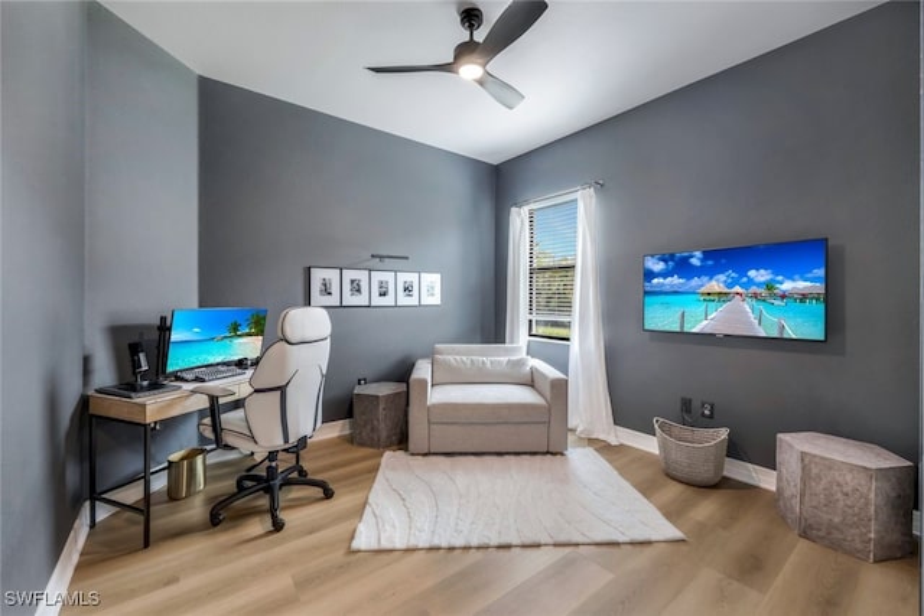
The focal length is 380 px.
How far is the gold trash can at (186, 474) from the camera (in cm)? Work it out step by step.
Edges: (186, 448), (186, 498)
Real size ≈ 31.1 cm
Apparent size = 498 - 448 = 50 px
Depth = focal length × real size / apparent size = 380 × 31.1 / 50 = 236.4 cm
